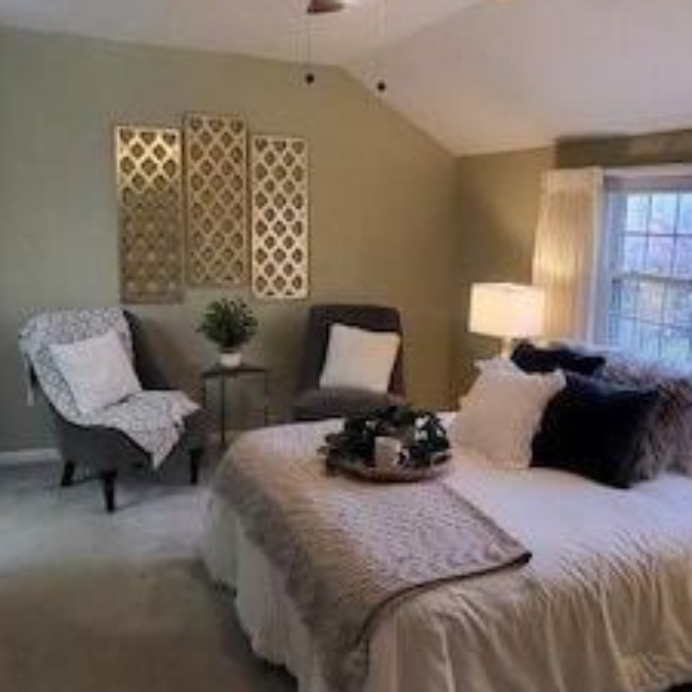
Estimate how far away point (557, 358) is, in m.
3.570
